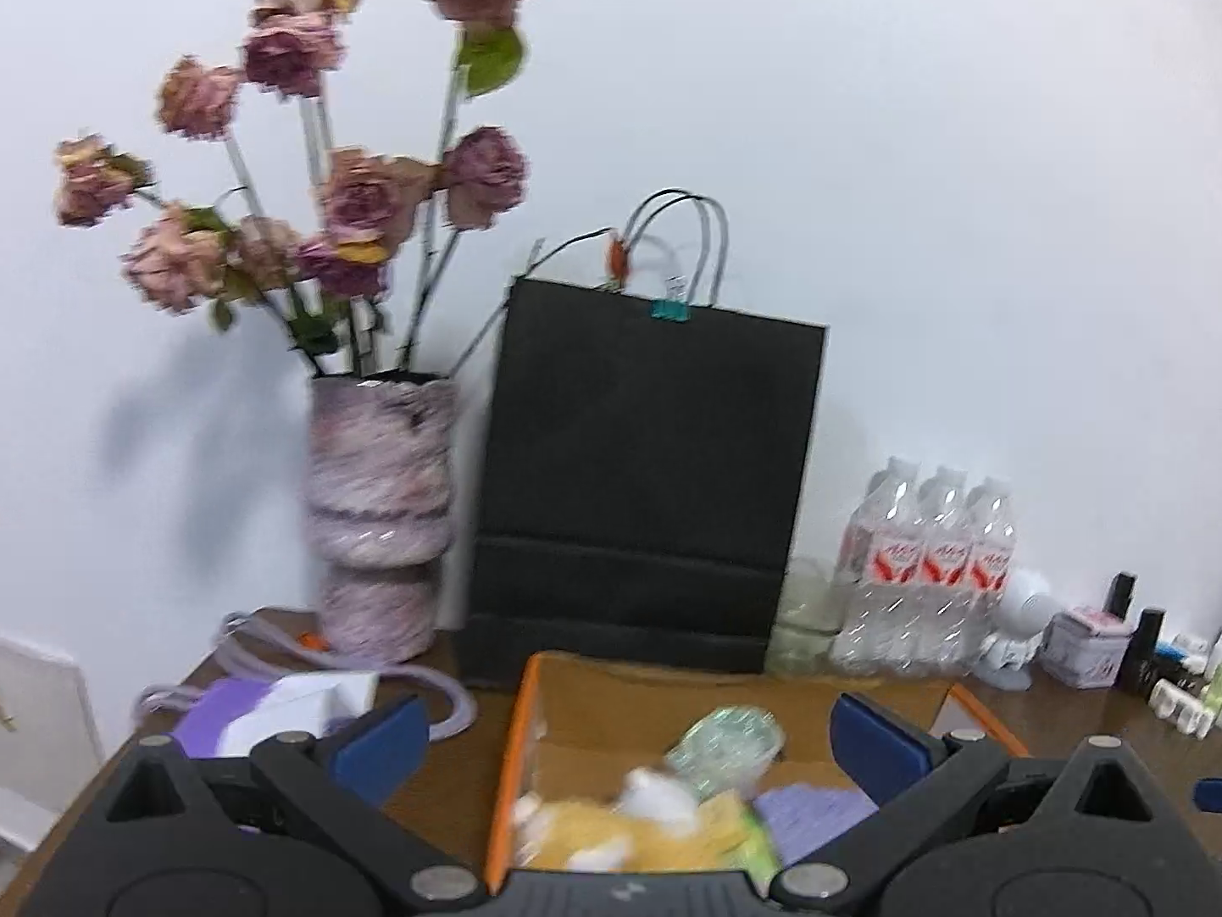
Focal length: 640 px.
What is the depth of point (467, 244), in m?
0.51
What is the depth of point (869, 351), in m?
0.57
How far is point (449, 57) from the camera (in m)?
0.45
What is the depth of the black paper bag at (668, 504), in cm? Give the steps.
Actual size: about 24.8 cm
Edges: (475, 476), (795, 523)
Size in pixels = sqrt((795 - 475)^2 + (523 - 476)^2) = 323 px
Distance from the camera = focal length * actual size / size in pixels = 640 * 24.8 / 323 = 49.1 cm
